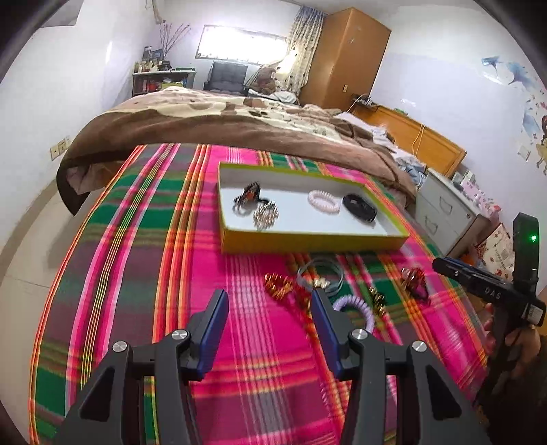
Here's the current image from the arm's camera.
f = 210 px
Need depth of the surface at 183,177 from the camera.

295 millimetres

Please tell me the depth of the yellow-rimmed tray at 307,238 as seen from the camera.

218 millimetres

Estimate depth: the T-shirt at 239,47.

This photo doesn't show any T-shirt.

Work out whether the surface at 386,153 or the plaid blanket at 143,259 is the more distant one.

The surface at 386,153

